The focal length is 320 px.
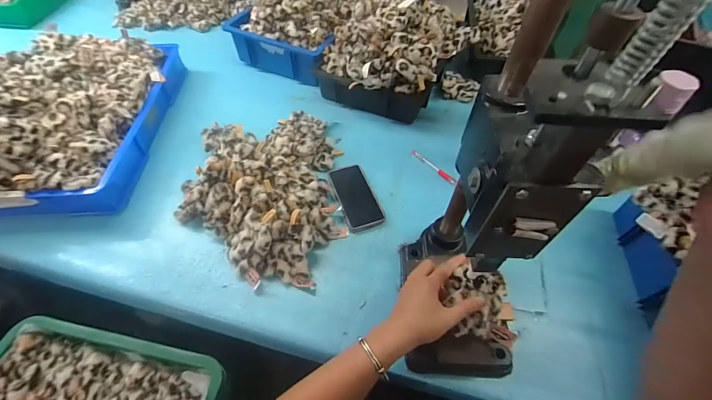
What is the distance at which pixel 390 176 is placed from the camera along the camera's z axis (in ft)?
2.417

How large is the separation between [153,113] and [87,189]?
0.252 meters

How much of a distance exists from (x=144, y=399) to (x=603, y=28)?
78.1cm

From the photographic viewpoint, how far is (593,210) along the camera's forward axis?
480 millimetres

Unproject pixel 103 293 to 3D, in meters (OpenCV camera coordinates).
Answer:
(-0.471, 0.175, 0.597)

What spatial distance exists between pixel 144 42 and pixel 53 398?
863mm

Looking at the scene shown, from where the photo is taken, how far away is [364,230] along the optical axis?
2.144ft

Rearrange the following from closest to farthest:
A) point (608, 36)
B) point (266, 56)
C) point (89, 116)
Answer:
point (608, 36) < point (89, 116) < point (266, 56)

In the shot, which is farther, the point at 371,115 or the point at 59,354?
the point at 371,115

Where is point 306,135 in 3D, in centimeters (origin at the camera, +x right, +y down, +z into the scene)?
(-11.4, -14.9, 74.2)

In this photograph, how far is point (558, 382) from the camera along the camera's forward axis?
49.4cm

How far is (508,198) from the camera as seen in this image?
0.280m

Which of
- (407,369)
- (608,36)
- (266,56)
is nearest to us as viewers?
(608,36)

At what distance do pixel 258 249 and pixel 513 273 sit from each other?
1.578 feet

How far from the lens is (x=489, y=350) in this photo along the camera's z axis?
485 millimetres

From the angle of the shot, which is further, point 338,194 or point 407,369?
point 338,194

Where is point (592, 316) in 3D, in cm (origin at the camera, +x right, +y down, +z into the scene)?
(39.2, 19.4, 53.3)

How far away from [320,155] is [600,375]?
652 mm

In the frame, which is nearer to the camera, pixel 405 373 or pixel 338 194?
pixel 405 373

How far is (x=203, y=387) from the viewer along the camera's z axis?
0.539 metres

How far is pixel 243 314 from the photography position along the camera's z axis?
550mm

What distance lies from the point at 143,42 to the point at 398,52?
2.384ft

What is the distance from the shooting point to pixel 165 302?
0.571 meters
